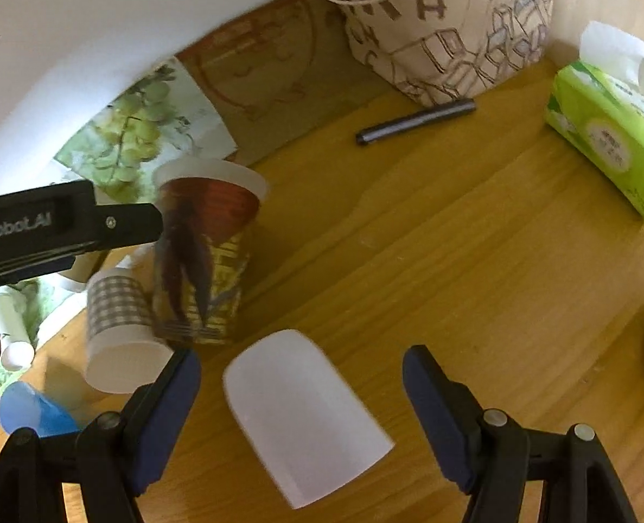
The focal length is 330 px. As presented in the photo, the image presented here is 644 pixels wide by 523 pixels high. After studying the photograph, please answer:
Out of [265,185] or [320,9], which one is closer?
[265,185]

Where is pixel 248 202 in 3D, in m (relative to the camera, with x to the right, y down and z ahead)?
(-0.047, -0.039, 0.213)

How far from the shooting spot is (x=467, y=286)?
8.04 inches

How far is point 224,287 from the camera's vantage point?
0.651 feet

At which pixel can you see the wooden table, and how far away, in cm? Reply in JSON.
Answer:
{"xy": [461, 260], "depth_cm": 21.1}

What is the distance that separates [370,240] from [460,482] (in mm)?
183

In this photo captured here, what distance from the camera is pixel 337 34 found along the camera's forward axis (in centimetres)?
29.6

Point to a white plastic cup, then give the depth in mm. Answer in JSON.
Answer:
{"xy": [305, 419], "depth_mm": 148}

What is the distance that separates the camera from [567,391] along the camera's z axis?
159 mm

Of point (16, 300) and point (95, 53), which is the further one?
point (16, 300)

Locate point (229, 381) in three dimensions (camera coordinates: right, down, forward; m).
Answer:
(-0.051, 0.067, 0.175)

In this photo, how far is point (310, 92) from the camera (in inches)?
11.97

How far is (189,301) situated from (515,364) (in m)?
0.203

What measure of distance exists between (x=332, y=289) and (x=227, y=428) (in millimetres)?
123

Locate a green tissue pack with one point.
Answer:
(623, 140)

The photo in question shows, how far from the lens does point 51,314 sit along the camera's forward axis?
0.294m

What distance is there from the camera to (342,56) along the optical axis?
31.6 cm

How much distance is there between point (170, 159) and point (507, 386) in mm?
364

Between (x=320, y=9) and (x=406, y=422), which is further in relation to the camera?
(x=320, y=9)

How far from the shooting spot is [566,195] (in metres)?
0.205
